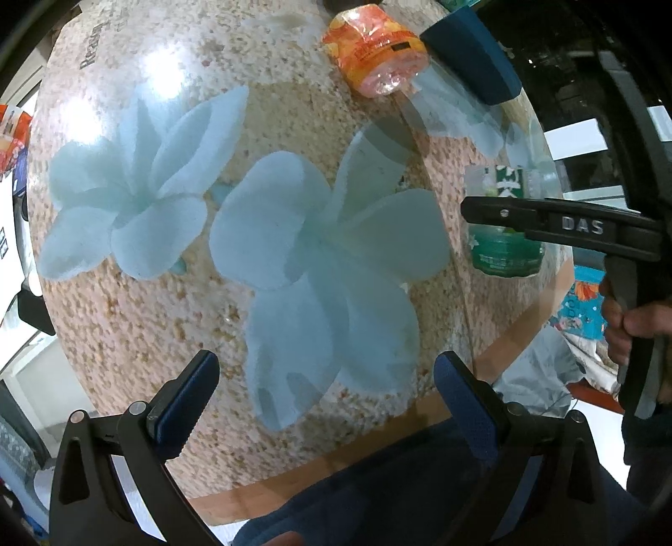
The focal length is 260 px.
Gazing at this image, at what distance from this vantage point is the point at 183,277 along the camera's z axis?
137 mm

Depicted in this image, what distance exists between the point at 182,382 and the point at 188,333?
0.073m

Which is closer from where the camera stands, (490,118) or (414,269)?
(414,269)

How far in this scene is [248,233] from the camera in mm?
148

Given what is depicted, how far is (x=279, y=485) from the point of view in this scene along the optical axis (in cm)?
16.6

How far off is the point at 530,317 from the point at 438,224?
19.9cm

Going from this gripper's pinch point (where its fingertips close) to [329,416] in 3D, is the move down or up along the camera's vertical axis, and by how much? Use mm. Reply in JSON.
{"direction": "down", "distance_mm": 69}

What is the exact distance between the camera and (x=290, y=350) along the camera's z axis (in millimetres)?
162

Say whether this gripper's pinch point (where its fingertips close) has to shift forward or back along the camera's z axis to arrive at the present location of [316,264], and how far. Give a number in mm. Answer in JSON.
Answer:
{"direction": "forward", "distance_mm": 32}

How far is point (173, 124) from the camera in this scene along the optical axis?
124mm

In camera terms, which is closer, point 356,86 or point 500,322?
point 356,86

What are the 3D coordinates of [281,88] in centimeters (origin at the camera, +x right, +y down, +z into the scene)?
(-3.5, -13.5, 14.4)

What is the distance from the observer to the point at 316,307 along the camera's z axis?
0.165 meters

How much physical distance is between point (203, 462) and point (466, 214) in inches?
10.47

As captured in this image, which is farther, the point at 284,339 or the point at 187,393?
the point at 284,339

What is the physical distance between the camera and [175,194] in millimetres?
131

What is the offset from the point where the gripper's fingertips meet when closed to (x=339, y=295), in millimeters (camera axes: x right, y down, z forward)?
(6, -24, 38)

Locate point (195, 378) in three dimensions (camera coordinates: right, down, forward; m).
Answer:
(-0.050, 0.037, 0.081)

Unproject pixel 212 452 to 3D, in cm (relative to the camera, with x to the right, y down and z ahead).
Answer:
(-9.0, 13.1, 14.8)

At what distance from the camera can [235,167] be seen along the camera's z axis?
0.142 meters

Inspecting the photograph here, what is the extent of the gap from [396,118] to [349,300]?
0.488 ft

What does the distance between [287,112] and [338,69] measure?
6.5 centimetres

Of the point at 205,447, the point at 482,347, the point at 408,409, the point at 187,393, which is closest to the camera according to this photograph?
the point at 187,393

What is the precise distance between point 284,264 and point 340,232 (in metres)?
0.042

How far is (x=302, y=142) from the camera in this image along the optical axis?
0.502 ft

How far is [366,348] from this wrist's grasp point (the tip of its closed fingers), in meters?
0.057

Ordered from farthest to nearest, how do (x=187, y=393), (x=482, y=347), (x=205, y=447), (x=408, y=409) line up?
(x=482, y=347) → (x=408, y=409) → (x=205, y=447) → (x=187, y=393)
